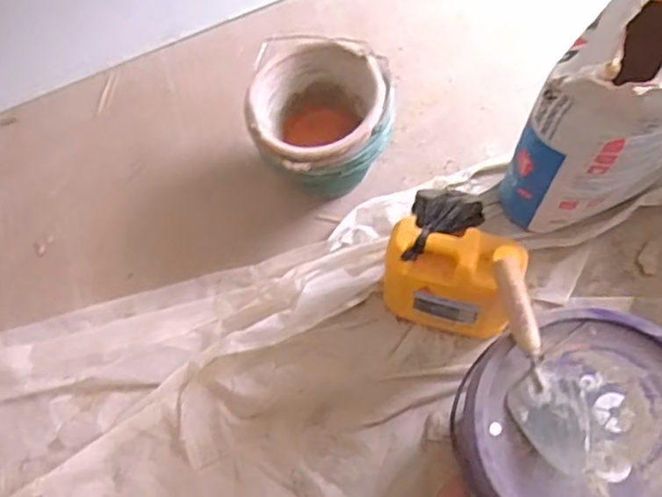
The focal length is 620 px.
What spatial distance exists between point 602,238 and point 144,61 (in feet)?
3.52

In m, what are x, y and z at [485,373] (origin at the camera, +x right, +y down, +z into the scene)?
(0.196, 0.159, 0.792)

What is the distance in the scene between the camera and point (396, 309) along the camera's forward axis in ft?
3.85

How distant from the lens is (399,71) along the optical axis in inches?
54.64

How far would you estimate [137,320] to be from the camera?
123.0 centimetres

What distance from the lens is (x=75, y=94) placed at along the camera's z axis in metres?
1.43

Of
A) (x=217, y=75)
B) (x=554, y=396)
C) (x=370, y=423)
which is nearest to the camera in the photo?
(x=554, y=396)

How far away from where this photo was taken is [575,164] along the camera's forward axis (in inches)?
38.64

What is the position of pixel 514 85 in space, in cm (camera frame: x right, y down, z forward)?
(38.5, -34.1, 130.0)

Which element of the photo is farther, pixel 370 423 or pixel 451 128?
pixel 451 128

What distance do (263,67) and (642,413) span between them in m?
0.81

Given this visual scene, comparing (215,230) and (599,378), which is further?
(215,230)

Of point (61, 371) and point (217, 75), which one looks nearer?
point (61, 371)

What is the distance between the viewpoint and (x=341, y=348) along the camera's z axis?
45.20 inches

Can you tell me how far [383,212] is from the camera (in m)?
1.25

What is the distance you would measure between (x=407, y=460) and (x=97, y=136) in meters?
0.95

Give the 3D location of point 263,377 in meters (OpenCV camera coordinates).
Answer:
(-0.123, 0.235, 1.138)

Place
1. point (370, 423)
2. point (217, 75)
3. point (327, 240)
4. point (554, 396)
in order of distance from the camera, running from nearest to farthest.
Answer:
point (554, 396) < point (370, 423) < point (327, 240) < point (217, 75)

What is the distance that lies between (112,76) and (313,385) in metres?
0.86

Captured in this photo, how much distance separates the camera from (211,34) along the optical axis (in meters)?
1.46

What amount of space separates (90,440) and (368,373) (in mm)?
523

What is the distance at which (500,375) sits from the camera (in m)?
0.80

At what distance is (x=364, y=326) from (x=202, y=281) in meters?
0.34
